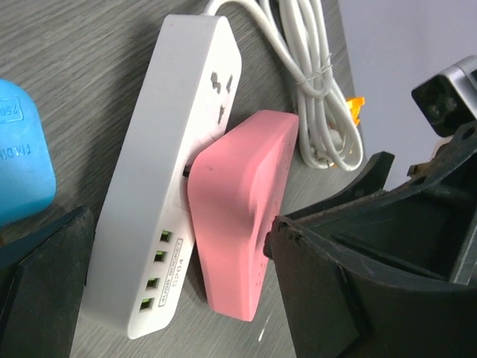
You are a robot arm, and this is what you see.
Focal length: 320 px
Would reaching the white power strip require the gripper fingertips to move farther than 4 centimetres in a straight line? Yes or no?

no

Say left or right: where is the gripper relative to the pink triangular socket block at [238, 177] in the picture?

left

To place the pink triangular socket block at [238, 177] at the white power strip, would a person move it down or up in the picture?

down

